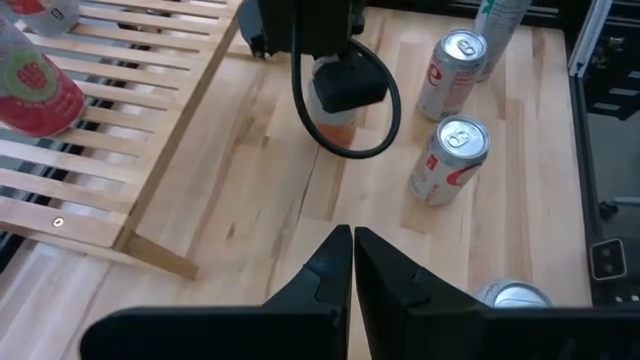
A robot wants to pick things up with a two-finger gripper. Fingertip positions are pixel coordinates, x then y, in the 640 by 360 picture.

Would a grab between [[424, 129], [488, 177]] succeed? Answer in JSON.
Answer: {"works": true}

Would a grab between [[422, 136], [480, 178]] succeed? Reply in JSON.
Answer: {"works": true}

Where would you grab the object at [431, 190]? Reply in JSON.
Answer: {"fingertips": [[419, 137], [487, 172]]}

